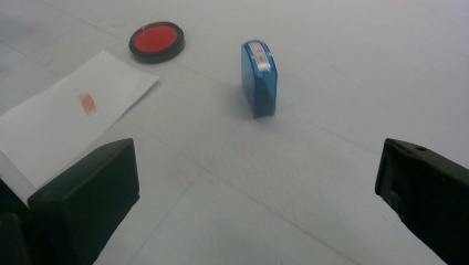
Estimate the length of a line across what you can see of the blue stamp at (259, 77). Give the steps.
Physical size ≈ 6.9 cm
Edges: (259, 41), (259, 117)
Size in pixels = 117 - 41 = 76 px
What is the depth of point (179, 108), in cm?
24.7
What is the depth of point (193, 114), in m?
0.242
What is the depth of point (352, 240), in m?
0.169
